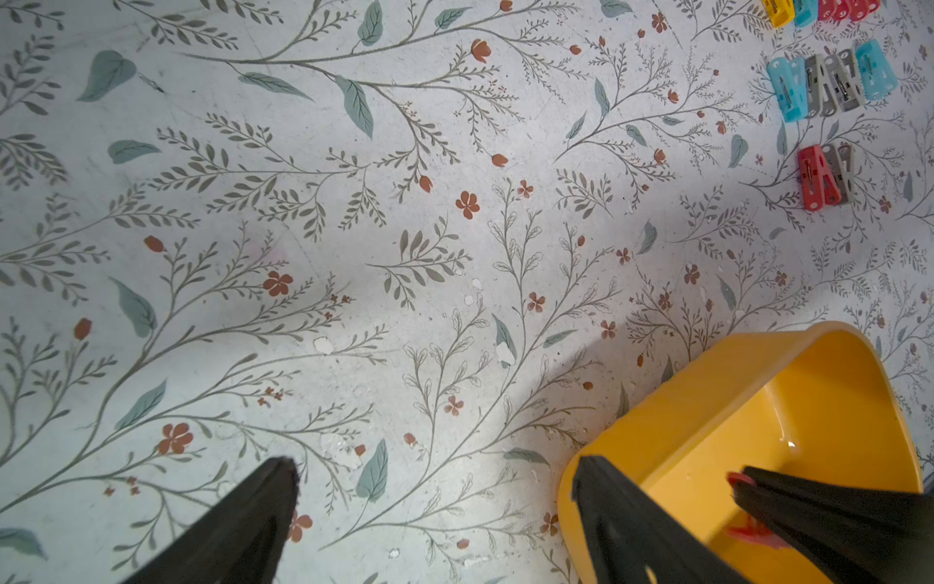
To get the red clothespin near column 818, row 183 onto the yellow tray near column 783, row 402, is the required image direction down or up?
down
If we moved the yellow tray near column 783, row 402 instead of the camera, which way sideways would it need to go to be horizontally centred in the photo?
left
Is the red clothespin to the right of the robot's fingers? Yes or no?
yes
